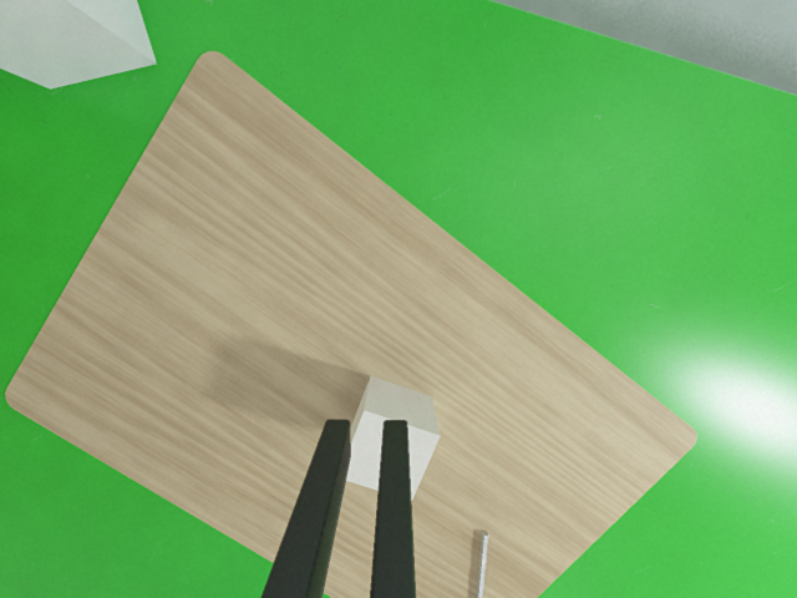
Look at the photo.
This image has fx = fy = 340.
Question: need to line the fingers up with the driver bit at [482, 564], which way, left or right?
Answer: From what I can see, right.

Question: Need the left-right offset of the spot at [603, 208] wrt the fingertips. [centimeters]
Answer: About 12.9 centimeters to the right.

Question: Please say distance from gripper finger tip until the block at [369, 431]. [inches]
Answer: Something like 2.4 inches.

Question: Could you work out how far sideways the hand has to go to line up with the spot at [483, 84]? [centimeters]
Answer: Should be 5.7 centimeters to the right.

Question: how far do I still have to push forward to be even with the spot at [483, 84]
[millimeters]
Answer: Something like 99 millimeters.

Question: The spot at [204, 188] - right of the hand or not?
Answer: No

